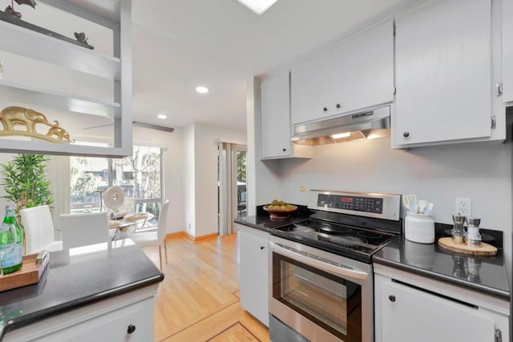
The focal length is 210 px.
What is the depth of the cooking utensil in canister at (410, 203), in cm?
141.3
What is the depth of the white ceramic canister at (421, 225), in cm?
129.4
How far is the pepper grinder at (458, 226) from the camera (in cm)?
120.1
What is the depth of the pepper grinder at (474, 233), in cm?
114.5
